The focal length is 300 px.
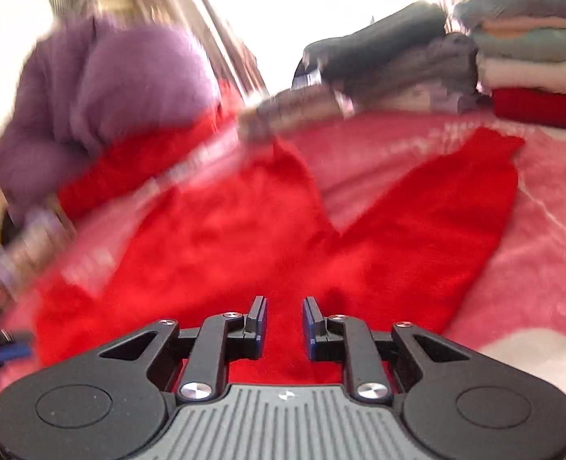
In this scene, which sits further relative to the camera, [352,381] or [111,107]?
[111,107]

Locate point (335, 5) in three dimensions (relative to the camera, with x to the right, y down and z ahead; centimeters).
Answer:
(56.0, -242.5, 253.7)

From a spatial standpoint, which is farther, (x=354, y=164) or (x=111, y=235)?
(x=111, y=235)

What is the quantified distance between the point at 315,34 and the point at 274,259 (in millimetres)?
3322

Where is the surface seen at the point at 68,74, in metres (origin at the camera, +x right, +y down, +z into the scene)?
(-0.630, -0.459, 0.626)

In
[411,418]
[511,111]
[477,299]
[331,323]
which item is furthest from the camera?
[511,111]

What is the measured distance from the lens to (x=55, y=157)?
0.715 m

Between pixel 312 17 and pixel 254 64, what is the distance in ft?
4.374

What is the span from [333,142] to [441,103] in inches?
6.84

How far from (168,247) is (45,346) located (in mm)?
234

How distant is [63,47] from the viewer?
0.573m

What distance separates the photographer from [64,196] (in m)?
0.688

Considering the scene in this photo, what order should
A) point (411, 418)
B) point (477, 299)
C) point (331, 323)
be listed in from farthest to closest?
1. point (477, 299)
2. point (331, 323)
3. point (411, 418)

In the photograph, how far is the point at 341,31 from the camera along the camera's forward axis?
8.917 feet

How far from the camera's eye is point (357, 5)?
8.243 feet

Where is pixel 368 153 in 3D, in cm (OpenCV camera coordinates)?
(10.5, -9.5, 35.4)

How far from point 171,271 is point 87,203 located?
0.559m

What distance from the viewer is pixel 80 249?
21.65 inches

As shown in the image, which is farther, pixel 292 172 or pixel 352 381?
pixel 292 172

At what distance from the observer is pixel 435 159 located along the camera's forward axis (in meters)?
0.269

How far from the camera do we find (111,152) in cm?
70.7

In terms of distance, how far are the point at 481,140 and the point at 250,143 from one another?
0.407 metres

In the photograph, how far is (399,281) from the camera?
0.617 feet
